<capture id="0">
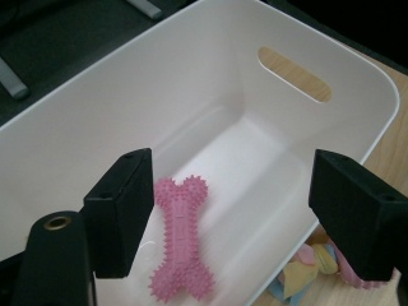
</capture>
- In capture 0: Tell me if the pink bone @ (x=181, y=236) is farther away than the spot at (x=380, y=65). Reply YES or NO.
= NO
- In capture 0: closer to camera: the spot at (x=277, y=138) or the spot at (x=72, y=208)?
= spot at (x=72, y=208)
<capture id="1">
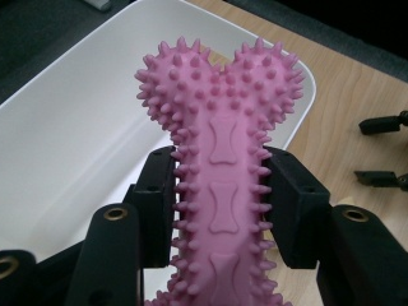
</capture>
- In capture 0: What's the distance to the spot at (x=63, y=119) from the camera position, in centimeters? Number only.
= 20.7
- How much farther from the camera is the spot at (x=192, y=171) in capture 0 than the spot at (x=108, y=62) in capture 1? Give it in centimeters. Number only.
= 6.1
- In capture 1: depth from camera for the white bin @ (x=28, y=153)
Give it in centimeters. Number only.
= 23.3
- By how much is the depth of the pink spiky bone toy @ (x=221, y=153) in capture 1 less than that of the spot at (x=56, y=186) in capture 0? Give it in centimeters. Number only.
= 15.4
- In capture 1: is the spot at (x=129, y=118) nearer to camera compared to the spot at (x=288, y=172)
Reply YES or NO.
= NO
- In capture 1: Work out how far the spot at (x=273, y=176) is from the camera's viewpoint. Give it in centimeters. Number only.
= 8.8
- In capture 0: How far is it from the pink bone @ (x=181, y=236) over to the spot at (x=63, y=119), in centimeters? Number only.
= 14.2
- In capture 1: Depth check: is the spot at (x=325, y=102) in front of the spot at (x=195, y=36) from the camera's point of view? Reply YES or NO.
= NO
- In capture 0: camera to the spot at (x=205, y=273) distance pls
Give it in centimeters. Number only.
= 24.3
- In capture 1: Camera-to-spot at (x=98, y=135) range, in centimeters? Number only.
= 30.4
